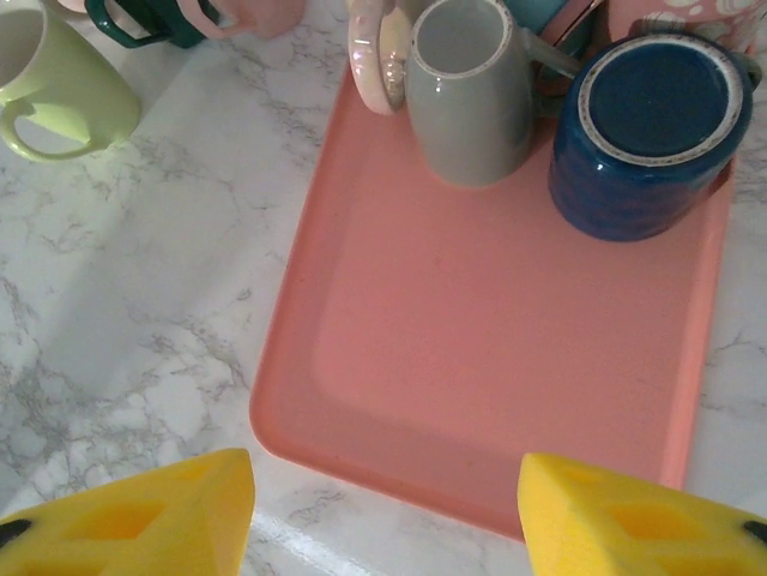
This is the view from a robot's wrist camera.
What up/down adjustment of the end effector, in its own frame, centers it on the mug at pixel (656, 113)? 56 mm up
How distant is the handle at pixel (152, 39) from the gripper fingertips? 425 mm
How far left or right should I steer the arm to line up with the mug at pixel (656, 113)? 127 mm to the right
Ignoring left-right and up-down, how far ahead of the fingers along the approach axis is the mug at pixel (656, 113)? 169 mm
